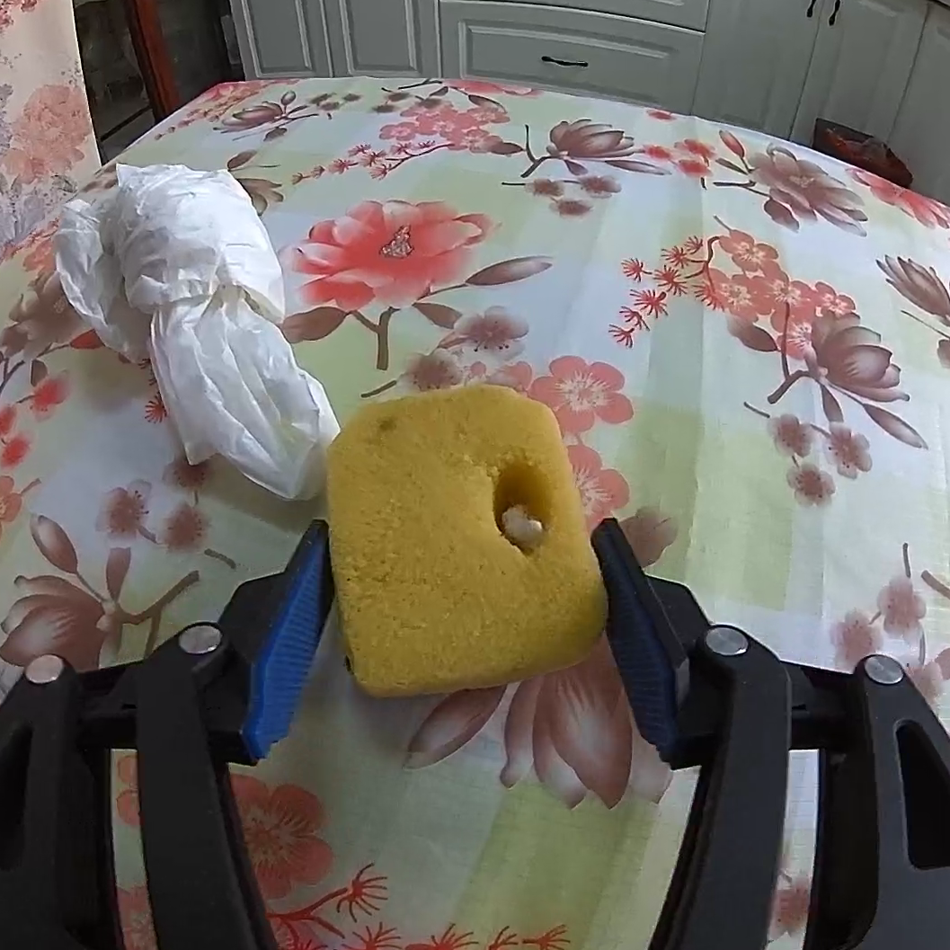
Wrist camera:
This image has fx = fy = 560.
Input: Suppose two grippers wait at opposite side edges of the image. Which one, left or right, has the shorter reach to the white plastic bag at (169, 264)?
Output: left
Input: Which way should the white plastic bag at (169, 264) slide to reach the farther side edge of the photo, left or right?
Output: right
